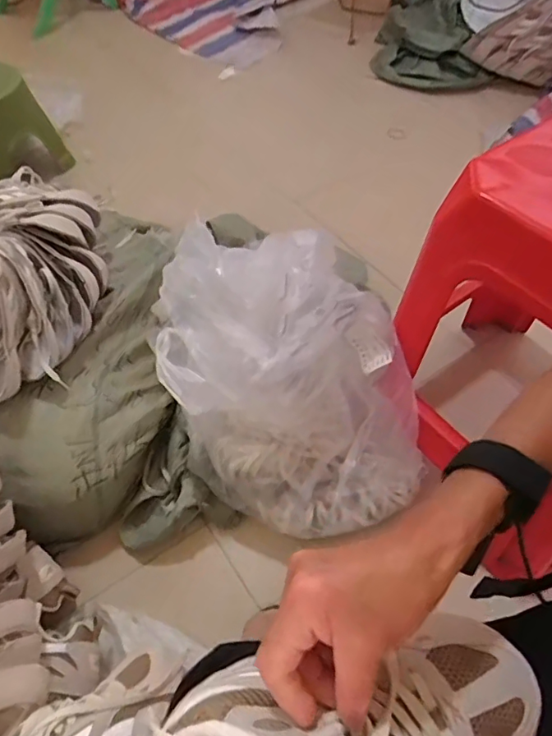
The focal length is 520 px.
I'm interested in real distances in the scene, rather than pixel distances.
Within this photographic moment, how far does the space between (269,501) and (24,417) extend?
381 millimetres

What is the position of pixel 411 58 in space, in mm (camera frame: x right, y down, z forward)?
(459, -1049, 1778)

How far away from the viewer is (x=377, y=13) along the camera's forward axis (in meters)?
1.981

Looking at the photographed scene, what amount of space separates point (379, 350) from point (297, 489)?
232 millimetres

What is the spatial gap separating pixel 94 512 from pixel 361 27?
2056 millimetres

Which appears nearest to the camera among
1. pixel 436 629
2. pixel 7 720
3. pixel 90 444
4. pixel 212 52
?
pixel 436 629

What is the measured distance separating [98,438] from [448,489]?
58.7cm

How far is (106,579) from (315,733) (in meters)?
0.605

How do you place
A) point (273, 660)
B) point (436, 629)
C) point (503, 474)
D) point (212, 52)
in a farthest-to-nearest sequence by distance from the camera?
point (212, 52), point (436, 629), point (503, 474), point (273, 660)

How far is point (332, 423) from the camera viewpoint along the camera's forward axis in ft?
2.371

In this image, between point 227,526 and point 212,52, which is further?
point 212,52

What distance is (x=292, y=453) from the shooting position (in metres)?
0.748

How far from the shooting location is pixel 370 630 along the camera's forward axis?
24.3cm

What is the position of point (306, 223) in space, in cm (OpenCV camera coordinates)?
(7.6, -35.3, 127.4)

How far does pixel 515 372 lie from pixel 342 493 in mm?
449

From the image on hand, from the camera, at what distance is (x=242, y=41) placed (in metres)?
1.909

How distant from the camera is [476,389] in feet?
3.124

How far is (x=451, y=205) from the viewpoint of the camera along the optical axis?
554 millimetres

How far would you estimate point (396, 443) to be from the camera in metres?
0.754

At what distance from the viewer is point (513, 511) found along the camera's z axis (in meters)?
0.297

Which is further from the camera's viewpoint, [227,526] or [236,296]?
[227,526]

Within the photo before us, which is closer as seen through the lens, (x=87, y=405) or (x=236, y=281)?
(x=236, y=281)

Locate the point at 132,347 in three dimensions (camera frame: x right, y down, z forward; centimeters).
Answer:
(-23.3, -3.4, 84.0)
